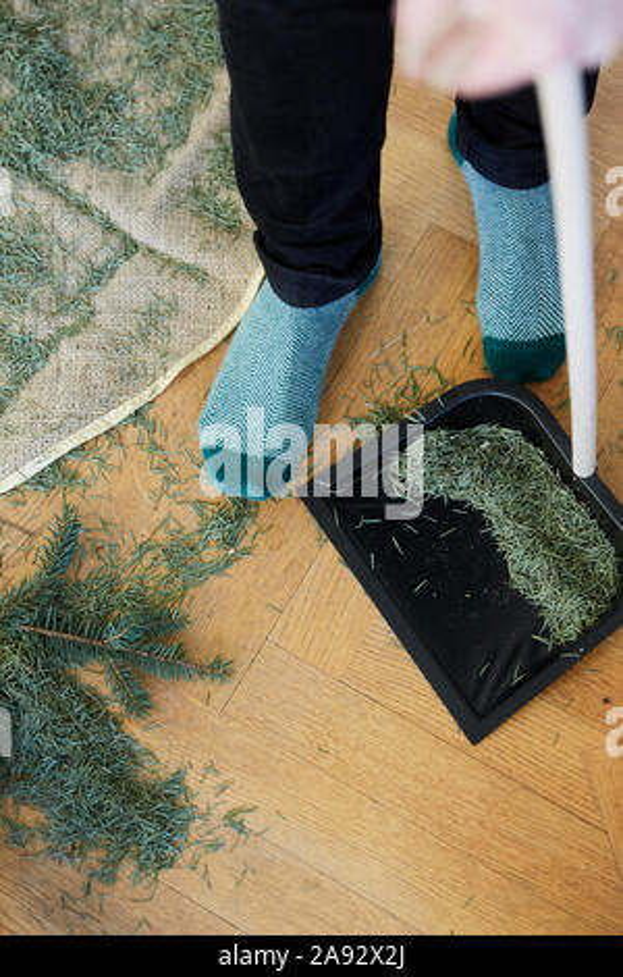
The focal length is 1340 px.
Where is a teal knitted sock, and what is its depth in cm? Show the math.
Location: (516, 277)
Edge pixels: (453, 117), (532, 379)
Size in pixels = sqrt((532 - 453)^2 + (379 - 117)^2) = 274 px
Real size ≈ 24.7 cm
Distance from the camera = focal length * real size / size in pixels = 1340 * 24.7 / 274 = 120.8 cm
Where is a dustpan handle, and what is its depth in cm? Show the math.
Location: (574, 250)
Edge pixels: (561, 67), (590, 474)
Size in pixels = sqrt((590 - 561)^2 + (474 - 67)^2) = 408 px
Real size ≈ 24.3 cm
Distance from the camera = focal length * real size / size in pixels = 1340 * 24.3 / 408 = 79.8 cm
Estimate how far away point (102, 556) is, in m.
1.257
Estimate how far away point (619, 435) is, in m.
1.245
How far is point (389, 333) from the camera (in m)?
1.285
